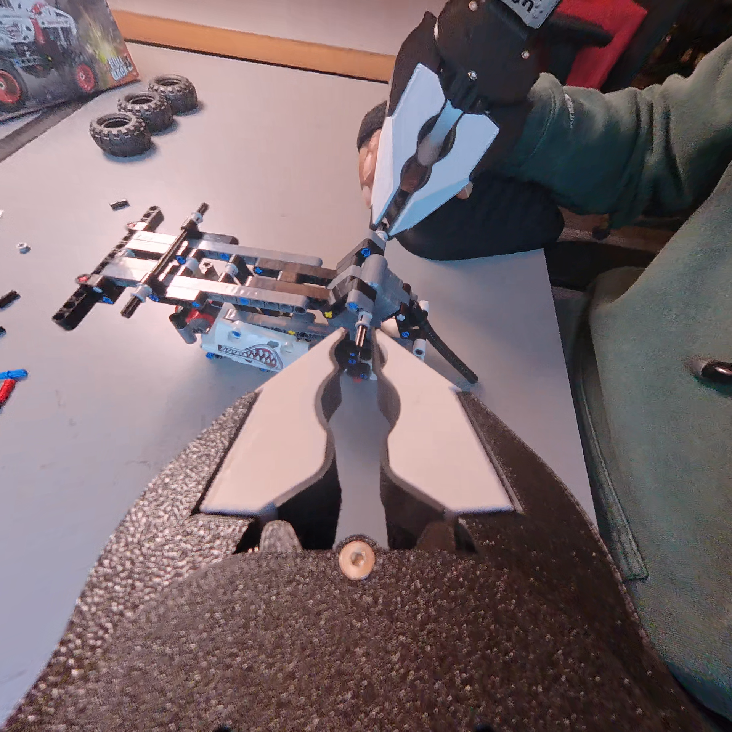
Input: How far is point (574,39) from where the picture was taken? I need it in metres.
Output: 0.639 m.
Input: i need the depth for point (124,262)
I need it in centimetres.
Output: 17.2 cm.
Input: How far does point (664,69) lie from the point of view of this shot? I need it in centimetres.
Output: 250.3 cm.
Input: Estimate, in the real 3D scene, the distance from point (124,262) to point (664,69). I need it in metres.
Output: 4.193 m.
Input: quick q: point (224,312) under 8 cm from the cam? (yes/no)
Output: No.
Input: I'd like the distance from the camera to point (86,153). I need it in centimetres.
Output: 34.5 cm.
